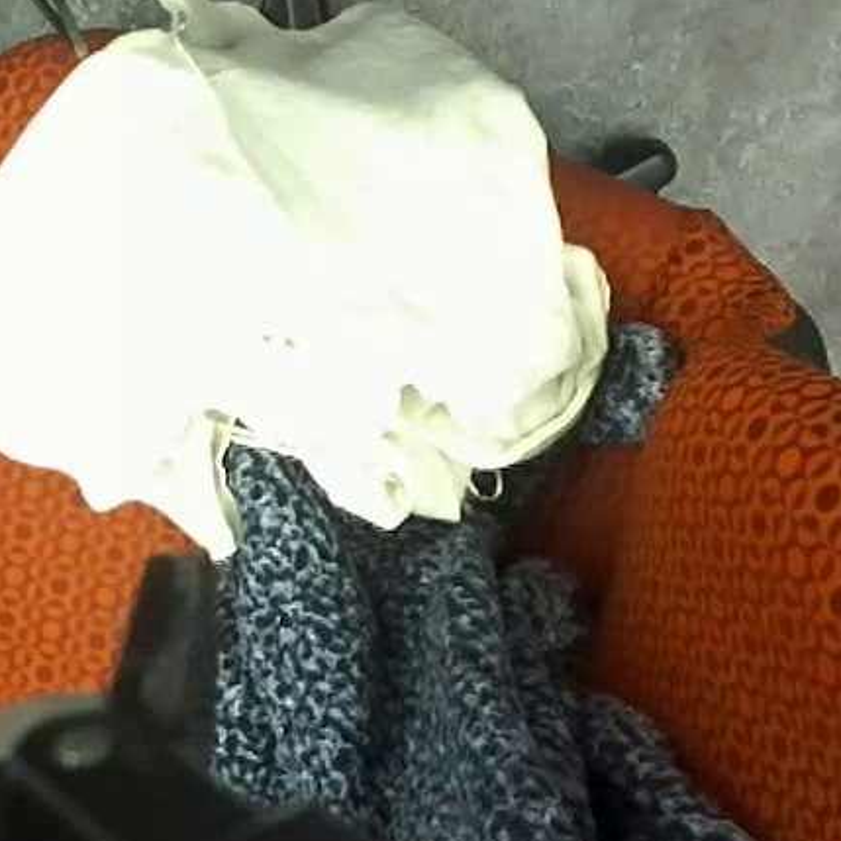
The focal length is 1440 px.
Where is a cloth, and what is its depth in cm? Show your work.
Position in the image: (271, 271)
Opposite edges: (28, 127), (551, 441)
Size in pixels = √((551 − 28)² + (441 − 127)²) = 610 px
Real size ≈ 34.3 cm
Depth = focal length × real size ÷ size in pixels = 1440 × 34.3 ÷ 610 = 81.0 cm
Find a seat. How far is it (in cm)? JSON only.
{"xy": [785, 540], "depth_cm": 56.2}
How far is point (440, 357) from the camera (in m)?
0.76
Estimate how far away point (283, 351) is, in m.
0.75
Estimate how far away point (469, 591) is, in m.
0.73
